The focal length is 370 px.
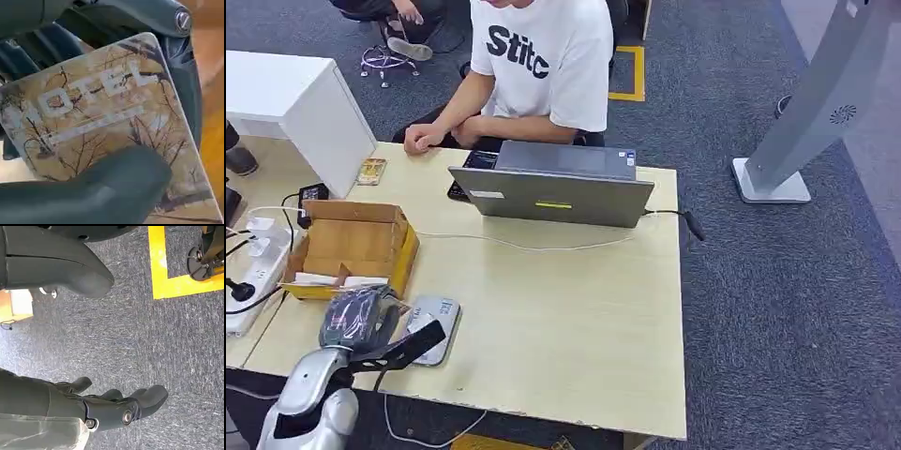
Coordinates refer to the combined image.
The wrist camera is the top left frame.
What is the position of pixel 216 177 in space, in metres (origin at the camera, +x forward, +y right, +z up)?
(0.189, 0.056, -0.035)

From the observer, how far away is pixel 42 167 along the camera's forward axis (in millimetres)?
137

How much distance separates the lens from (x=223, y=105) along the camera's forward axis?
181 mm

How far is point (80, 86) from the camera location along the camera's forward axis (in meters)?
0.122

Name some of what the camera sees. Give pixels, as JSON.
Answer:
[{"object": "card", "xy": [93, 119]}]

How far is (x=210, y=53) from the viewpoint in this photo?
0.892ft

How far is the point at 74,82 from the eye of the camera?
12.2 centimetres

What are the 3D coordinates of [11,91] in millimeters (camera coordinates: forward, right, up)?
(128, -33, 7)

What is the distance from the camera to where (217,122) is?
0.180 meters

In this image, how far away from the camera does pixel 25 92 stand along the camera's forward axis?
0.127 meters

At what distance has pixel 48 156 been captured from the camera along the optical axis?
13.5cm
